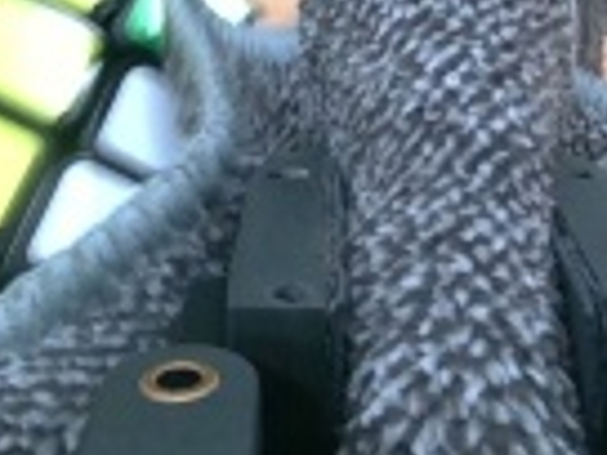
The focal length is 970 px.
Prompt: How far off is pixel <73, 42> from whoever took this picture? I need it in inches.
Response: 5.6in

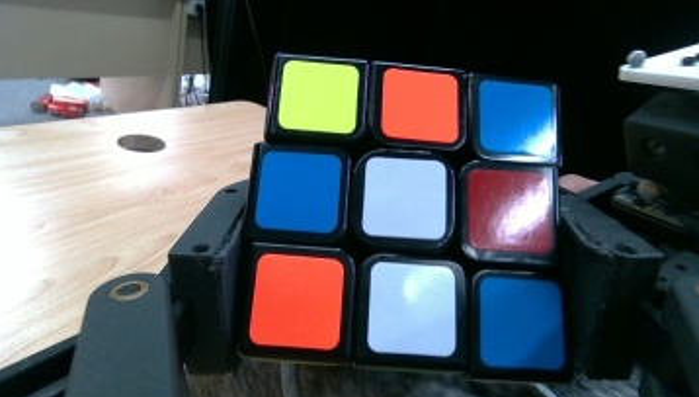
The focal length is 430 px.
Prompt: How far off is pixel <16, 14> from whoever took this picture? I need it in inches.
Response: 51.5in

